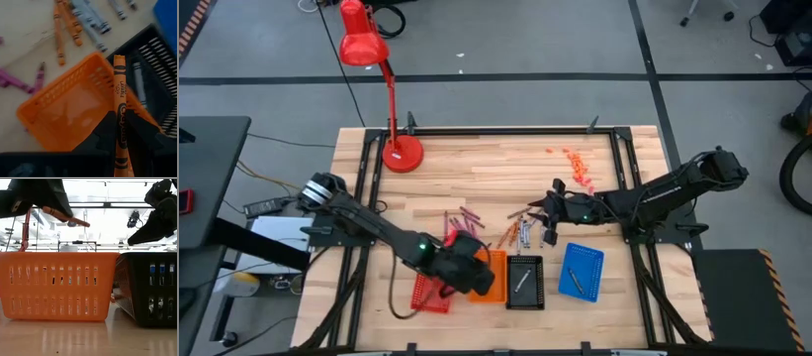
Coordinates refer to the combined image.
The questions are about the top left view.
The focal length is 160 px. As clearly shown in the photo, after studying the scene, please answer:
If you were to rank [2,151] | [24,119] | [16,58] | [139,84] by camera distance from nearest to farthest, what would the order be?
[24,119] → [2,151] → [16,58] → [139,84]

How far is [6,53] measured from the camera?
220mm

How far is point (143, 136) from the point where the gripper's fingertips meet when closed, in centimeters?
4.2

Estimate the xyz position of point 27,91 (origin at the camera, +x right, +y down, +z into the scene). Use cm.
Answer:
(-7.7, 0.4, 21.4)

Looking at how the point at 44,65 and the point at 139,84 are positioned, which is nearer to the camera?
the point at 44,65

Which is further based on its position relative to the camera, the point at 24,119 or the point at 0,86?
the point at 0,86

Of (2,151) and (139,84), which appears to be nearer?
(2,151)

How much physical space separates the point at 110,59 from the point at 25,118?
0.120m

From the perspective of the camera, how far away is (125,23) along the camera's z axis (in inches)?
11.20

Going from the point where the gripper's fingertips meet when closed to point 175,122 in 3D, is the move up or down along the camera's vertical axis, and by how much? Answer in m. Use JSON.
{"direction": "down", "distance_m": 0.034}

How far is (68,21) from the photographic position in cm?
24.6

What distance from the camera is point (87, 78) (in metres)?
0.239

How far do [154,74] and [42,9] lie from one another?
0.687ft

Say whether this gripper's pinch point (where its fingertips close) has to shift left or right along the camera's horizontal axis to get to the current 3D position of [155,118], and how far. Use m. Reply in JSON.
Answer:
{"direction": "right", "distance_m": 0.093}

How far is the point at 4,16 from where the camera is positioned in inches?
8.92

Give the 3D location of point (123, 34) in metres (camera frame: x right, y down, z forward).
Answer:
(0.062, -0.097, 0.279)

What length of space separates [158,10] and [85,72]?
0.211 m

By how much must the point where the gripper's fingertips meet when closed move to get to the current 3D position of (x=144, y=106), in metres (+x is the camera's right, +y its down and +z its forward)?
(0.070, 0.009, 0.149)

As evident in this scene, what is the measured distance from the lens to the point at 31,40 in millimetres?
232

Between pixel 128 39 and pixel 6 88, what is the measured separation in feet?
0.677

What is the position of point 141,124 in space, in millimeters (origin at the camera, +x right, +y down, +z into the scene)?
(27, 18, 78)

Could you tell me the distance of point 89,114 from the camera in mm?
234

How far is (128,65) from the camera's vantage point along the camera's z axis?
0.882 feet

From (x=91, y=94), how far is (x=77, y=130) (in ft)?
0.186

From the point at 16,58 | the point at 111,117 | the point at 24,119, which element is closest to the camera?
the point at 111,117

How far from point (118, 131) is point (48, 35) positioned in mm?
195

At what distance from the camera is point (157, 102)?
0.899 feet
